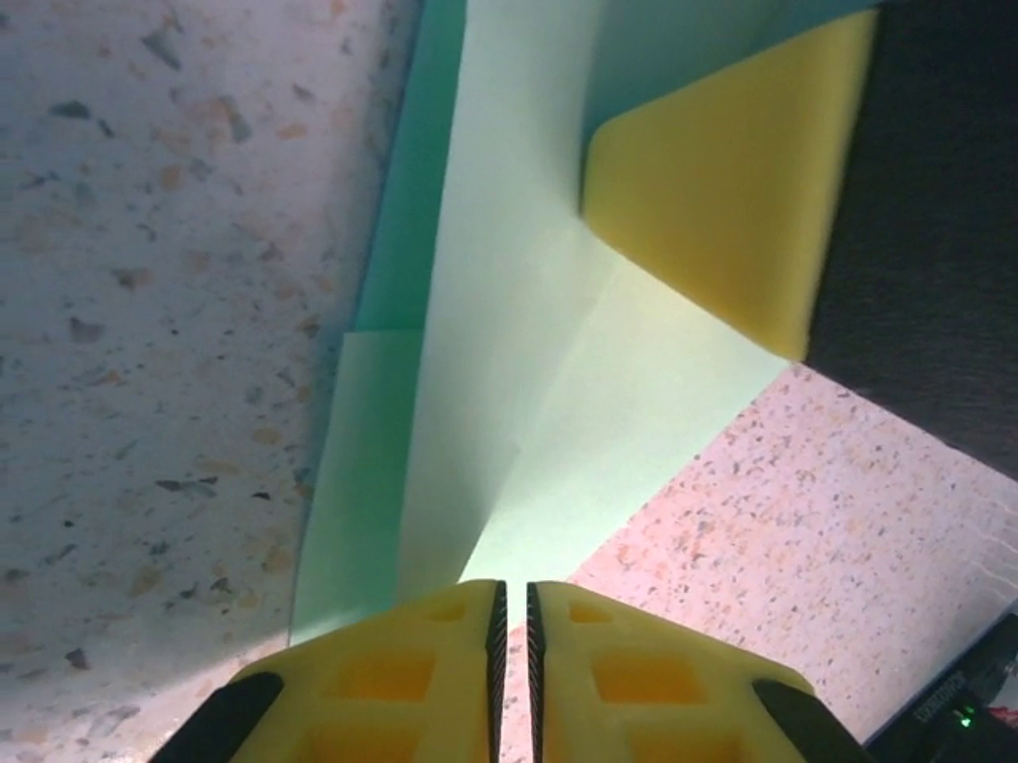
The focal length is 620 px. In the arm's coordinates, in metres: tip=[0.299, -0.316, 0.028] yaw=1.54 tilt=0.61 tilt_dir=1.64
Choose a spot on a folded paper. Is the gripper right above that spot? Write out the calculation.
Folded paper: pixel (525, 352)
Going straight down, the gripper lands at: (461, 548)
Gap right in the image ≈ 0.013 m
Gap up in the image ≈ 0.032 m
Image right, in the arm's axes = (cos(yaw), sin(yaw)) = (cos(1.54), sin(1.54)) = (0.031, 1.000)
Image up, in the arm's axes = (-sin(yaw), cos(yaw)) = (-1.000, 0.031)
Move = gap right × image right + gap up × image up = 0.013 × (0.031, 1.000) + 0.032 × (-1.000, 0.031) = (-0.032, 0.014) m
New position = tip + move = (0.299, -0.316) + (-0.032, 0.014) = (0.267, -0.302) m
Length of the move = √((-0.032)² + 0.014²) = 0.035 m
Lined up (within 0.02 m)? 0.035 ≥ 0.02, so no
